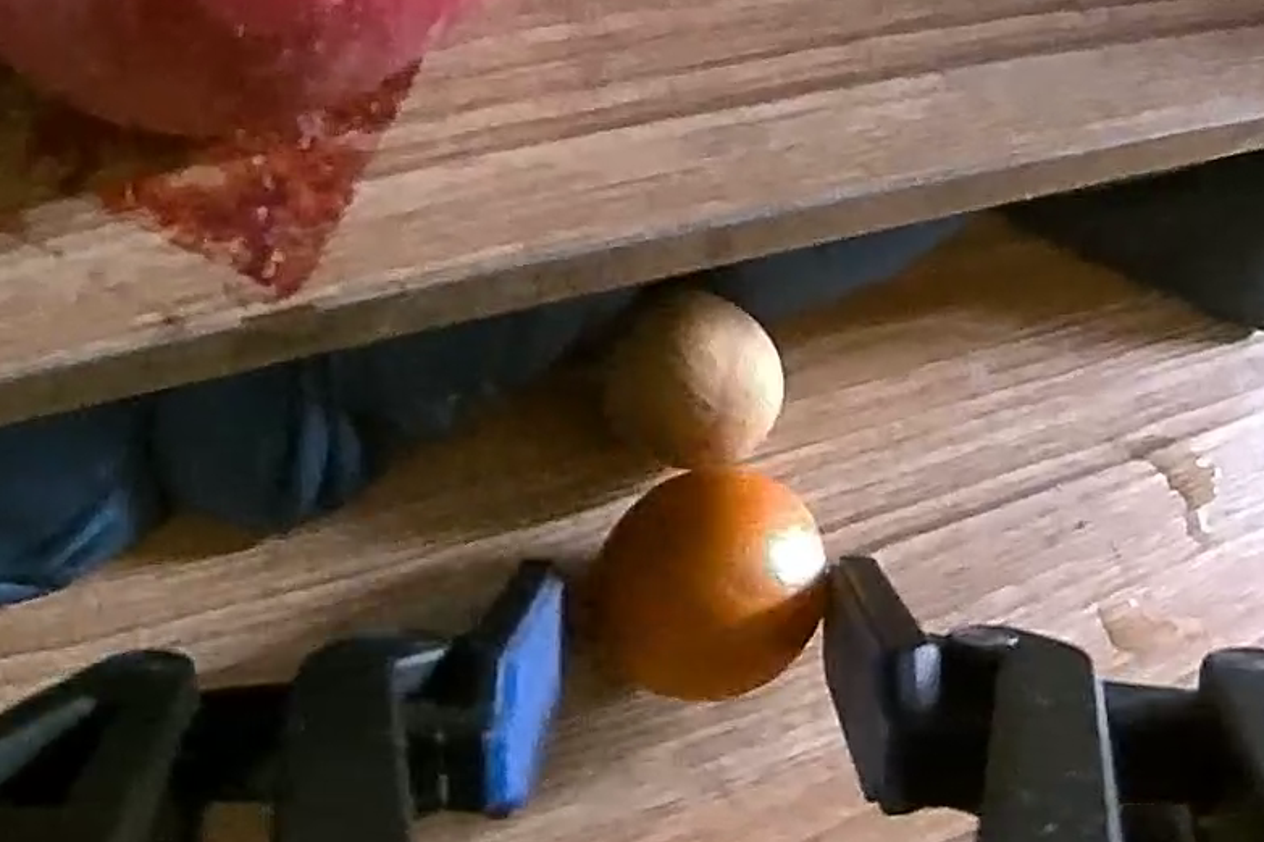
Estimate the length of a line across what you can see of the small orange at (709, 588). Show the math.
Actual size ≈ 3.0 cm
Endpoints: (709, 470), (709, 699)
Size in the image = 699 − 470 = 229 px
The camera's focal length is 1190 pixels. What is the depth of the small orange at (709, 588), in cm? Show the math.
Distance from the camera = focal length × actual size / size in the image = 1190 × 3.0 / 229 = 15.6 cm
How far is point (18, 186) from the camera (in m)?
0.12
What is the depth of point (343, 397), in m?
0.15
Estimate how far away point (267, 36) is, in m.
0.10
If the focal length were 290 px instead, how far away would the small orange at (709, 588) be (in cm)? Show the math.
Distance from the camera = focal length × actual size / size in the image = 290 × 3.0 / 229 = 3.8 cm
